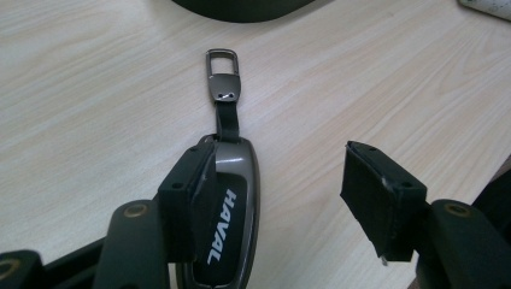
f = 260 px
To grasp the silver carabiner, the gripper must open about two centimetres.
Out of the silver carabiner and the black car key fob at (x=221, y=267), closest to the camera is the black car key fob.
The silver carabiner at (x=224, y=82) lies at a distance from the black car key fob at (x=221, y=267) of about eleven centimetres.
